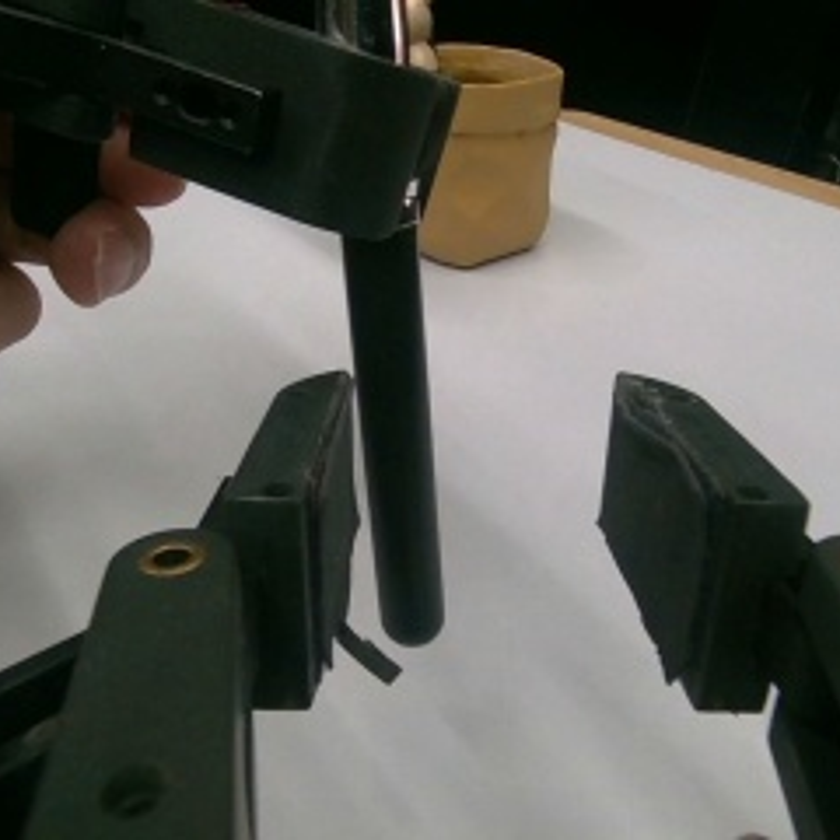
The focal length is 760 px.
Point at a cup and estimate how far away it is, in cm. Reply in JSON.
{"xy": [488, 148], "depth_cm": 30.5}
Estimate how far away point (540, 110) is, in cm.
30.6
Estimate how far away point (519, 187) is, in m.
0.321
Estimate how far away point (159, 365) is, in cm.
27.0
